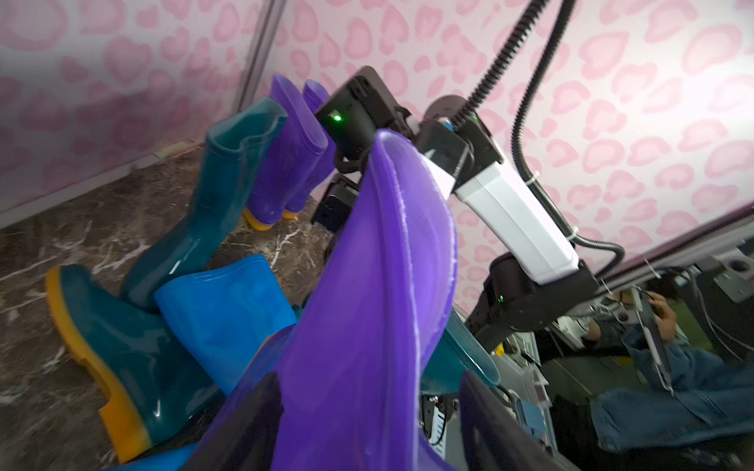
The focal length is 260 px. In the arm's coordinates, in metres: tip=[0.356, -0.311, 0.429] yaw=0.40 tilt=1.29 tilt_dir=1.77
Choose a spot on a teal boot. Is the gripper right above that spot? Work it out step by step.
Teal boot: at (239, 139)
Where the gripper would land: (187, 469)
Error right in the picture ≈ -0.099 m, ignoring height (the point only appears right of the landing spot because of the viewpoint)
Error up in the picture ≈ 0.294 m
Picture right, in the arm's axes = (cos(yaw), sin(yaw)) = (cos(0.40), sin(0.40)) = (0.921, 0.389)
Picture up, in the arm's axes = (-sin(yaw), cos(yaw)) = (-0.389, 0.921)
Move = error right × picture right + error up × picture up = -0.099 × (0.921, 0.389) + 0.294 × (-0.389, 0.921) = (-0.206, 0.232) m
New position = tip + move = (0.356, -0.311) + (-0.206, 0.232) = (0.150, -0.079) m
Length of the move = √((-0.206)² + 0.232²) = 0.310 m
Lined up (within 0.02 m)? 0.310 ≥ 0.02, so no
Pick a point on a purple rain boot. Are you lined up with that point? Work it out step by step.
Purple rain boot: at (297, 149)
Where the gripper would land: (187, 469)
Error right in the picture ≈ -0.025 m, ignoring height (the point only appears right of the landing spot because of the viewpoint)
Error up in the picture ≈ 0.381 m
Picture right, in the arm's axes = (cos(yaw), sin(yaw)) = (cos(0.40), sin(0.40)) = (0.921, 0.389)
Picture up, in the arm's axes = (-sin(yaw), cos(yaw)) = (-0.389, 0.921)
Move = error right × picture right + error up × picture up = -0.025 × (0.921, 0.389) + 0.381 × (-0.389, 0.921) = (-0.171, 0.341) m
New position = tip + move = (0.356, -0.311) + (-0.171, 0.341) = (0.185, 0.030) m
Length of the move = √((-0.171)² + 0.341²) = 0.381 m
Lined up (within 0.02 m)? 0.381 ≥ 0.02, so no
